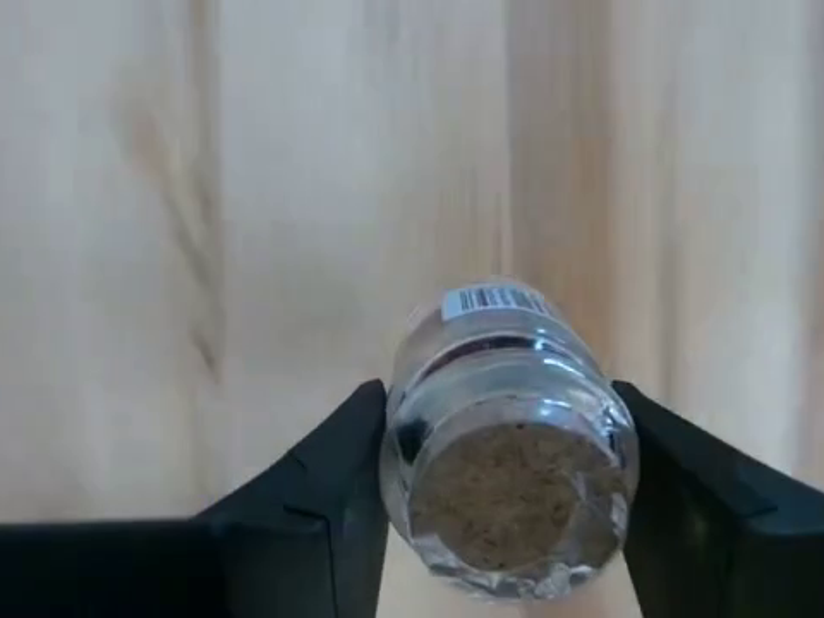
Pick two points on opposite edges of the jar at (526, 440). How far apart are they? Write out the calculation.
Real span ≈ 3.6 cm
Opposite edges: (383, 440), (637, 440)
Span in the image = 637 − 383 = 254 px
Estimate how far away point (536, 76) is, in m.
0.15
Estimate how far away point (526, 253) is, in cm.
15.7
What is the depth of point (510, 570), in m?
0.08
